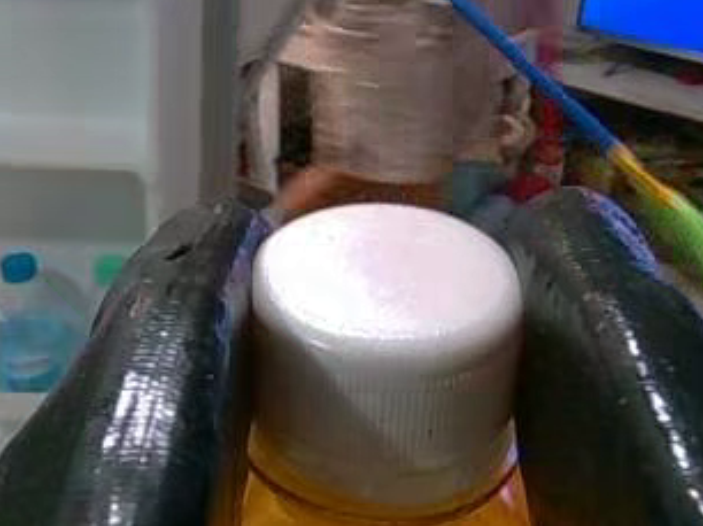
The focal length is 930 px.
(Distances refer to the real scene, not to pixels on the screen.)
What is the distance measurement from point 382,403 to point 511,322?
0.047 feet

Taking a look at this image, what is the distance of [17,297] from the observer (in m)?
0.774

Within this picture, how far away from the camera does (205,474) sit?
2.48 inches

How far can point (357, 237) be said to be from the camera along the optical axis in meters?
0.094

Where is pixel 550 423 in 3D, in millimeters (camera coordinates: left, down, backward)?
(-17, 14, -83)

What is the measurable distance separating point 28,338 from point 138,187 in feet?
0.560

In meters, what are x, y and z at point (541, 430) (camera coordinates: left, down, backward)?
(-0.017, 0.015, -0.086)

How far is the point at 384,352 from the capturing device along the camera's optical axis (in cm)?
8.1

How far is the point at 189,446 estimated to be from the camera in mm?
63

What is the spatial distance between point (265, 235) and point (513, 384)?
0.029 metres

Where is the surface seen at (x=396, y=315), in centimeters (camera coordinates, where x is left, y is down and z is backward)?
(-0.4, 0.5, -8.3)

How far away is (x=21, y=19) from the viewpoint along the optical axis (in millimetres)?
682

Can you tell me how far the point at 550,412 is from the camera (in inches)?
3.25

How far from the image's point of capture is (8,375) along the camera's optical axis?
79.2cm

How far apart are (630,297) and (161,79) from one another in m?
0.596

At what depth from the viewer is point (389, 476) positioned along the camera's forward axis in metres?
0.087
